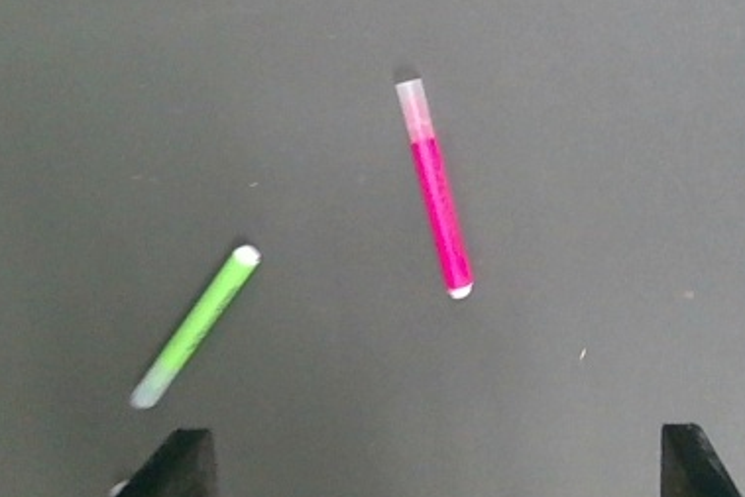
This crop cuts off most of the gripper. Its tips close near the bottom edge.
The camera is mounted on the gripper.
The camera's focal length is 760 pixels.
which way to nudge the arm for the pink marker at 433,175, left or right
left

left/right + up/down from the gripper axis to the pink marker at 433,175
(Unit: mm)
24 mm to the left, 45 mm up

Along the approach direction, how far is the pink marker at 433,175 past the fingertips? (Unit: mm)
293 mm

